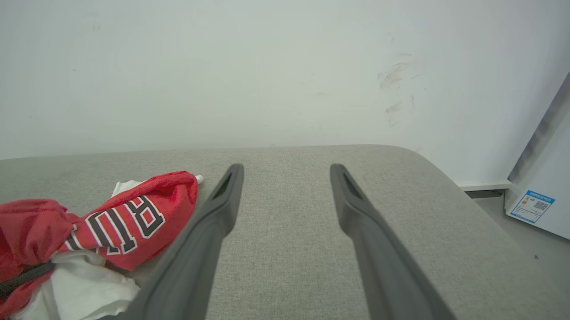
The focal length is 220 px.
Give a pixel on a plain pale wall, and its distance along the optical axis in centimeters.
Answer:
(267, 66), 56.4 centimeters

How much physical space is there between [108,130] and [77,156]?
0.190 m

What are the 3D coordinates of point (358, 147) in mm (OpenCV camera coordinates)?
(169, -24, 495)

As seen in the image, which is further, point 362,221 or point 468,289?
point 468,289

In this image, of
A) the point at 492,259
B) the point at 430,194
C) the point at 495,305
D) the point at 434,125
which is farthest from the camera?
the point at 434,125

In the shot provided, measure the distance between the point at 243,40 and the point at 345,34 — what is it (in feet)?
0.830

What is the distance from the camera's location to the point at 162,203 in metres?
0.247

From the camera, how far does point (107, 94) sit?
579 mm

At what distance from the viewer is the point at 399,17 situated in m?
0.518

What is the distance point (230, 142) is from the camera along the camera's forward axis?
26.24 inches

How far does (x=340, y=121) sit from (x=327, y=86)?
0.111m

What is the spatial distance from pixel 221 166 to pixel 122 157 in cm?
23.6

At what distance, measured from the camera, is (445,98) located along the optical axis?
0.624 m

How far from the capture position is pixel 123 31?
50.9cm

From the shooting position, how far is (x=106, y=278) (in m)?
0.197

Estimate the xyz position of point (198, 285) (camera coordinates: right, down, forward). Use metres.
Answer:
(-0.025, 0.037, 0.061)

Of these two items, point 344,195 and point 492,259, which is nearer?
point 344,195

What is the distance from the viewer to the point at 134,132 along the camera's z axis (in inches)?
25.04
